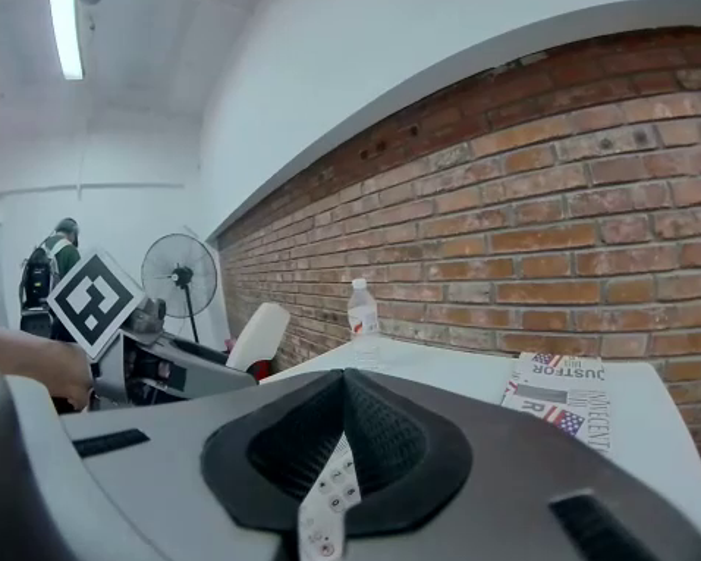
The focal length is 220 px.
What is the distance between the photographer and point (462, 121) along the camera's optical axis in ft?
1.470

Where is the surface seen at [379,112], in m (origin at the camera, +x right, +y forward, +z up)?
(0.084, 0.520, 0.469)

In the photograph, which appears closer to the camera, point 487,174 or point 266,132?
point 487,174

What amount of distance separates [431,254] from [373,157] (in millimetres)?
373

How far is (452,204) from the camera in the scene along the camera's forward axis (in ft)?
1.702

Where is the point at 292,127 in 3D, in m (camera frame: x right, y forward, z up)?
(-0.222, 0.720, 0.587)

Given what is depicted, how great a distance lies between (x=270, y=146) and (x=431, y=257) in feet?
2.766

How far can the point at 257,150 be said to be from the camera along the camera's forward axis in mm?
963

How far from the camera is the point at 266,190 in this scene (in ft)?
3.464

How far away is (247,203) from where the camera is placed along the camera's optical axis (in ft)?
3.991

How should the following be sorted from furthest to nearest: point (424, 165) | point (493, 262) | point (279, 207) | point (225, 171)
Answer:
1. point (225, 171)
2. point (279, 207)
3. point (424, 165)
4. point (493, 262)

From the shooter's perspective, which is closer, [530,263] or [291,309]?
[530,263]

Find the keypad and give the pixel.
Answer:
(326, 501)

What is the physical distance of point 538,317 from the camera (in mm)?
412

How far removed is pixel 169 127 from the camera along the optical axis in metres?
1.911

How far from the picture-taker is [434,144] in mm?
515

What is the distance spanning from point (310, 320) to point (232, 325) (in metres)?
1.688

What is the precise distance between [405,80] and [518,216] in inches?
15.99
